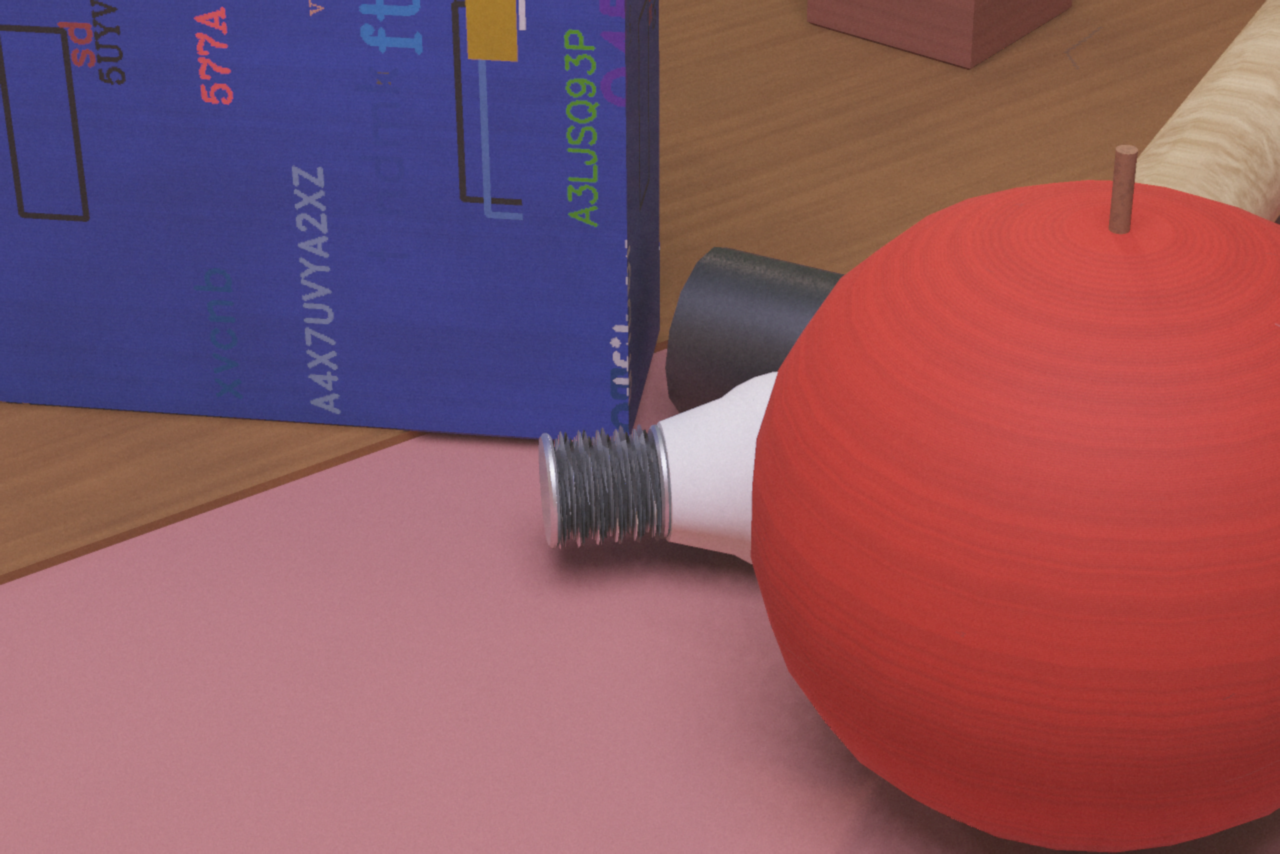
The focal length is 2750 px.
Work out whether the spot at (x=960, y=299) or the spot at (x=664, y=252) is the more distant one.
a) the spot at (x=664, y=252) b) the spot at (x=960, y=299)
a

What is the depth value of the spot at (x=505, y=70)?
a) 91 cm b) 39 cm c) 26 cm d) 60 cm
b

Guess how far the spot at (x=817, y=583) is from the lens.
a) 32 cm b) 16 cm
a

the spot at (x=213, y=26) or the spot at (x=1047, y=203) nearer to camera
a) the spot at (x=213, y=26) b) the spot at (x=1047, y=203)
b

